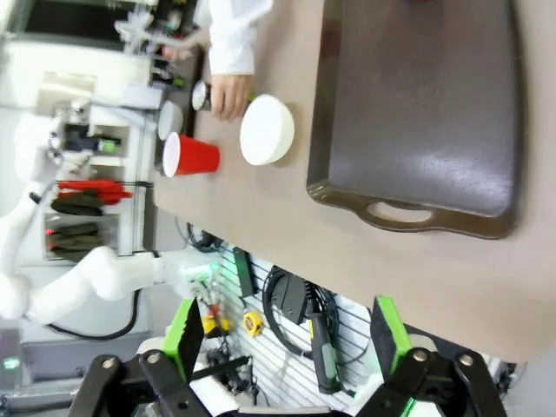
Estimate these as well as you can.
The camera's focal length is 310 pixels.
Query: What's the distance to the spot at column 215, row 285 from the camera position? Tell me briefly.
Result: Depth: 100.1cm.
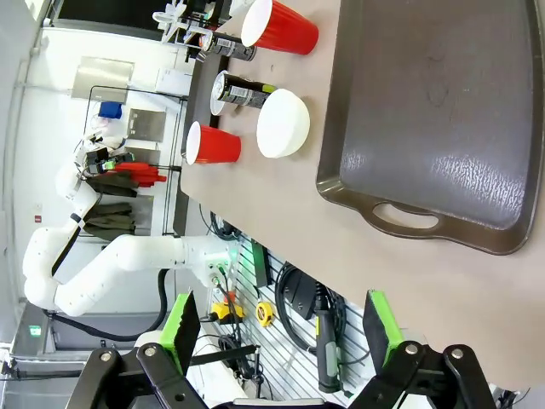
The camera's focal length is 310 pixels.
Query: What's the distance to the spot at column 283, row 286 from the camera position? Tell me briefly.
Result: Depth: 75.7cm.
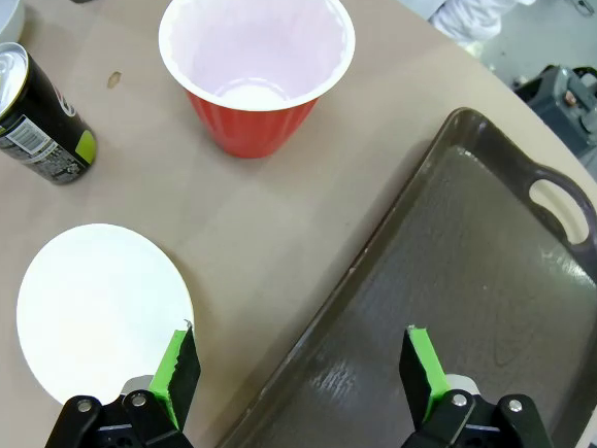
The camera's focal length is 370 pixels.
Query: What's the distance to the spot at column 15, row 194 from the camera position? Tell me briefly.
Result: Depth: 23.3cm.
